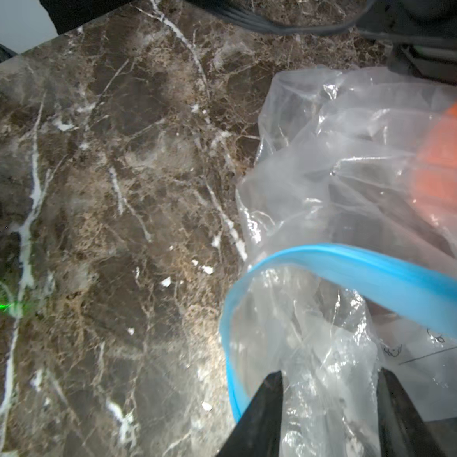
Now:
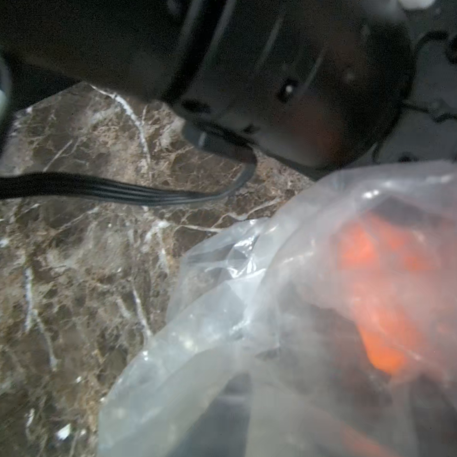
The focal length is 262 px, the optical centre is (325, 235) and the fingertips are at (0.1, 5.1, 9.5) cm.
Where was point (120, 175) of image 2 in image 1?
[180, 92]
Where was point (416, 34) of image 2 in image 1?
out of view
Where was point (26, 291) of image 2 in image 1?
[113, 184]
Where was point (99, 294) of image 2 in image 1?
[178, 187]
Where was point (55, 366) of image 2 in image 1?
[149, 238]
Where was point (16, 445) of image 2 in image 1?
[130, 290]
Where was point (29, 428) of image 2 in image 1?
[138, 279]
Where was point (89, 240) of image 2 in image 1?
[161, 145]
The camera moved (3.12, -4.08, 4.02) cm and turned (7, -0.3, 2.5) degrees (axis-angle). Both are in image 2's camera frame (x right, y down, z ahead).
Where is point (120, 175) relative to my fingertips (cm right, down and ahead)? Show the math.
Same point in image 1: (180, 92)
Lens distortion: small
With the camera's turn undone = (180, 92) rotated by (-7, 0.3, -2.5) degrees = (185, 137)
Parallax in x = 185 − 120 = 65 px
Pixels from centre = 185 − 325 = -140 px
Depth = (focal length × move right − pixels from centre × move ahead) / parallax = (262 × 3.12 − (-140) × 4.02) / 65 = (817.44 − (-562.8)) / 65 = 1380.24 / 65 = 21.2 cm
Right of the camera ≈ -16.6 cm
Down from the camera ≈ -4.6 cm
From the fingertips = (right, down, depth) − fingertips = (-16.6, -4.6, 21.2) − (0.1, 5.1, 9.5) = (-16.7, -9.7, 11.7) cm
Would closing now pinch that exact spot? no
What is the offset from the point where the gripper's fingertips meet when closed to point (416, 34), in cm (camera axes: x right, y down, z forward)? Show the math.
Same point in image 1: out of view, so can't triangulate
Depth by eye ≈ 8.1 cm
Right of the camera ≈ 2.8 cm
Down from the camera ≈ -5.8 cm
From the fingertips = (right, down, depth) − fingertips = (2.8, -5.8, 8.1) − (0.1, 5.1, 9.5) = (2.7, -10.9, -1.4) cm
Would closing now pinch that exact spot? no
